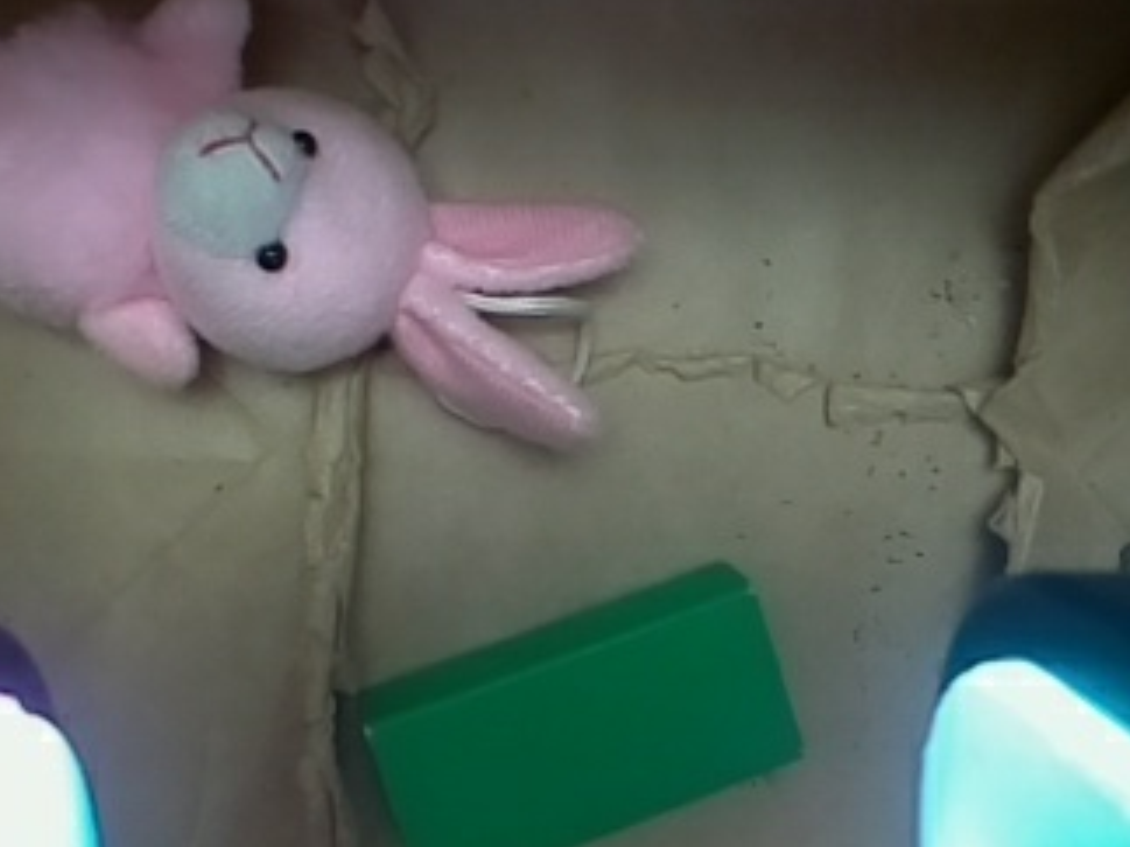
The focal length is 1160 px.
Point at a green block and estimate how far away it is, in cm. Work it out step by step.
Location: (638, 705)
Endpoints: (391, 798), (774, 654)
Apparent size = sqrt((774 - 391)^2 + (798 - 654)^2) = 409 px
Actual size: about 6.0 cm
Distance = focal length * actual size / apparent size = 1160 * 6.0 / 409 = 17.0 cm
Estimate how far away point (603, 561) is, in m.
0.181
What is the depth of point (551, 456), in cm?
18.1
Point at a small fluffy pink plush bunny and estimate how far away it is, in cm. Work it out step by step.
Location: (85, 162)
Endpoints: (152, 380), (286, 91)
Apparent size = sqrt((286 - 152)^2 + (380 - 91)^2) = 319 px
Actual size: about 4.4 cm
Distance = focal length * actual size / apparent size = 1160 * 4.4 / 319 = 16.0 cm
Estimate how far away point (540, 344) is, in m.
0.178
